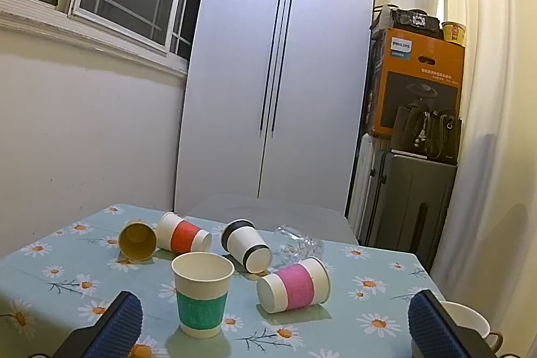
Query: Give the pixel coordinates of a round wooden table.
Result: no round wooden table visible
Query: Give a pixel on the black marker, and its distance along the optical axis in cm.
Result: no black marker in this image
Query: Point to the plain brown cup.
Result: <138, 240>
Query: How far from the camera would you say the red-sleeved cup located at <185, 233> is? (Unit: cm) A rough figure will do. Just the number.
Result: 59
